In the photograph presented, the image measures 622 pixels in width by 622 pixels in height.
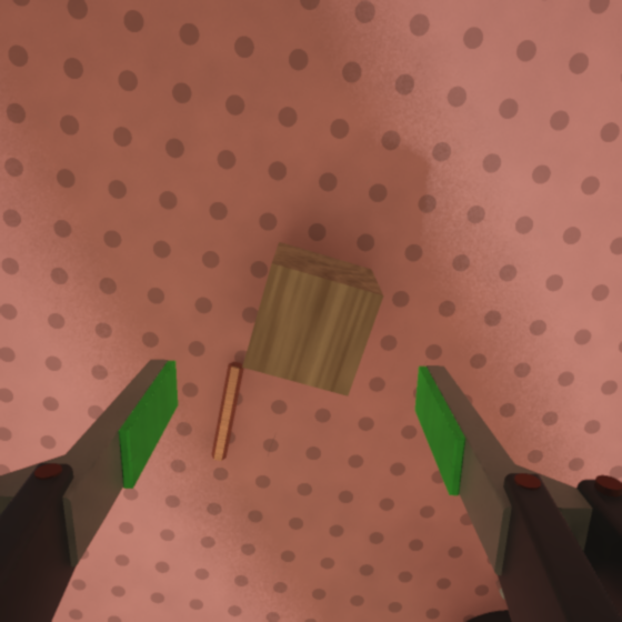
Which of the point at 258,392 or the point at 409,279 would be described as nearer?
the point at 409,279

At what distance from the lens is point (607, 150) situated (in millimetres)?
254

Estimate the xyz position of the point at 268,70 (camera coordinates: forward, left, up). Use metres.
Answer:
(0.244, 0.020, 0.112)

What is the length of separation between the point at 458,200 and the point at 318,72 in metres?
0.09

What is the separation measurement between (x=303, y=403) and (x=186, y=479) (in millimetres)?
87

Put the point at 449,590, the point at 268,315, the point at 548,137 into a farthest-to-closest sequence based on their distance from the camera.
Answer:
the point at 449,590 → the point at 548,137 → the point at 268,315

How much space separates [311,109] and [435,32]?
0.215 ft

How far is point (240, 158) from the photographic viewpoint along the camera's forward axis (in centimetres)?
25.6

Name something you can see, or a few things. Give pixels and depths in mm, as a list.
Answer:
- block [313,320]: 228 mm

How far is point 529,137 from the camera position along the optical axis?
0.25 m

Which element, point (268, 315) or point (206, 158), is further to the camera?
point (206, 158)

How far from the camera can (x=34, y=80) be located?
0.805ft

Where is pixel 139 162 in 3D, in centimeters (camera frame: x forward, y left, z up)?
(25.7, 8.4, 7.3)

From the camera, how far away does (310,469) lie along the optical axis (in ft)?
1.02

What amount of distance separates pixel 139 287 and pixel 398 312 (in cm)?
13.8

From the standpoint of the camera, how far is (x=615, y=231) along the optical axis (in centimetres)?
26.6

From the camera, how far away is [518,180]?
0.26m

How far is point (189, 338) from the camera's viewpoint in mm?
285
